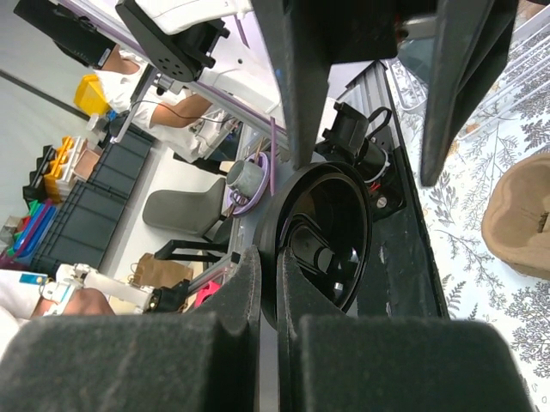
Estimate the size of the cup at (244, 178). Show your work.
Physical size ≈ 8.5 cm
Edges: (238, 191), (252, 163)
Size in pixels = √((252 − 238)² + (191 − 163)²) = 31 px
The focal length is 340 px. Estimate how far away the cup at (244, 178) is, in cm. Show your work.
Depth = focal length × physical size ÷ size in pixels = 340 × 8.5 ÷ 31 = 93.2 cm
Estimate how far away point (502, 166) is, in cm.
41.0
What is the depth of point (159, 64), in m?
0.430
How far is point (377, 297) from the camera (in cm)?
47.8
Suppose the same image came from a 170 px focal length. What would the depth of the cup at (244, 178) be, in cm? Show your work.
Depth = focal length × physical size ÷ size in pixels = 170 × 8.5 ÷ 31 = 46.6 cm
